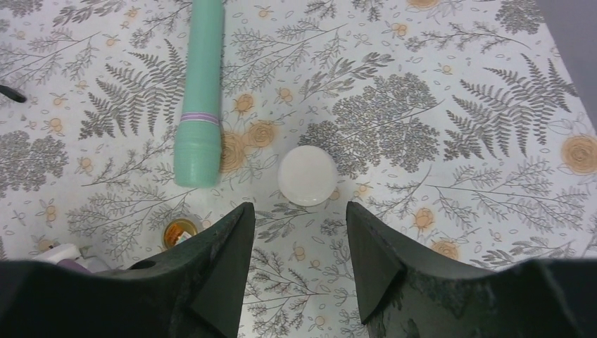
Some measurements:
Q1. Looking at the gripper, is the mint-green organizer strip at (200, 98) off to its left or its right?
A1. left

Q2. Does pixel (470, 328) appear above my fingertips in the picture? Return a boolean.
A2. false

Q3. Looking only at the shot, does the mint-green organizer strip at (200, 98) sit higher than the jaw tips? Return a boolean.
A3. true

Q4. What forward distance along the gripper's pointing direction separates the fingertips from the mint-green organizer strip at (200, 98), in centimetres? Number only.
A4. 16.0

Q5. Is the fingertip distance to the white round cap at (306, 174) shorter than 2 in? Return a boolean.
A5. false

